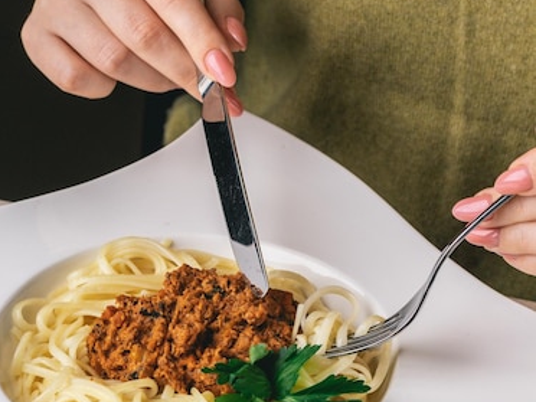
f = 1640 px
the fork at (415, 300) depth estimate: 70.6 cm
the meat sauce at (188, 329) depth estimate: 70.5 cm
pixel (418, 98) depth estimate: 91.7 cm
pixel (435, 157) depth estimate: 93.6 cm
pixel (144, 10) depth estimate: 75.7 cm
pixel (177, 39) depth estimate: 76.7 cm
